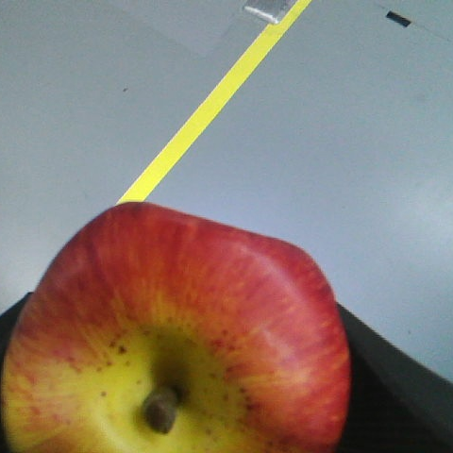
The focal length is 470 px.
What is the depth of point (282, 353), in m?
0.08
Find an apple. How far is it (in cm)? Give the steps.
Location: (176, 332)
Opposite edges: (15, 327), (343, 327)
Size in the image = 343 - 15 = 328 px
Actual size ≈ 6.1 cm
Depth = focal length × actual size / size in the image = 470 × 6.1 / 328 = 8.7 cm
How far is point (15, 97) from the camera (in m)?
1.35
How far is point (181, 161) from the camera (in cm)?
123.5
